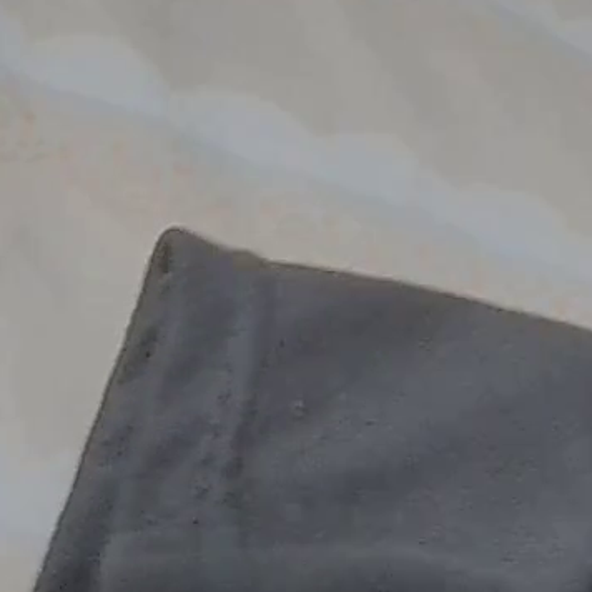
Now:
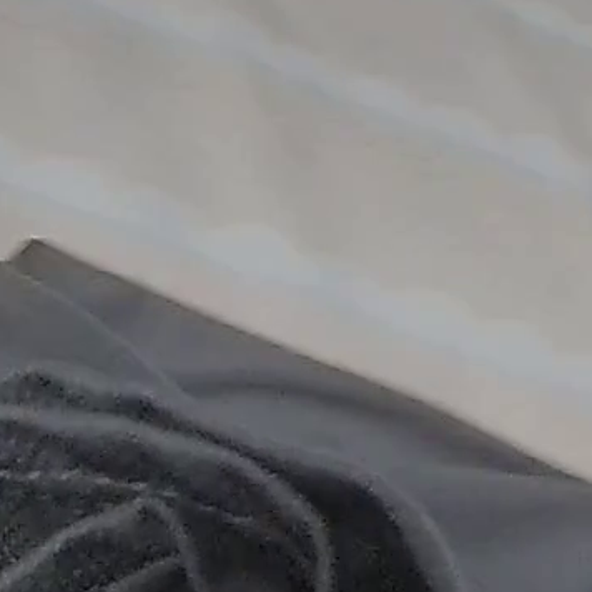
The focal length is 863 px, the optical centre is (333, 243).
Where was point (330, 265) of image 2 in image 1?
out of view
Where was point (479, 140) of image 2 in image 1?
out of view
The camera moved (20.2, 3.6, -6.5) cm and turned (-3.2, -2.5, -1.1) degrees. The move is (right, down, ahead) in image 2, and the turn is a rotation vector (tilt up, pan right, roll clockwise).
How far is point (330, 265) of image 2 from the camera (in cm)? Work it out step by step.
Match in image 1: out of view, so can't triangulate
Estimated depth ≈ 25.6 cm
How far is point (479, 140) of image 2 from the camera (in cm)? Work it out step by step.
Match in image 1: out of view, so can't triangulate
Estimated depth ≈ 29.9 cm
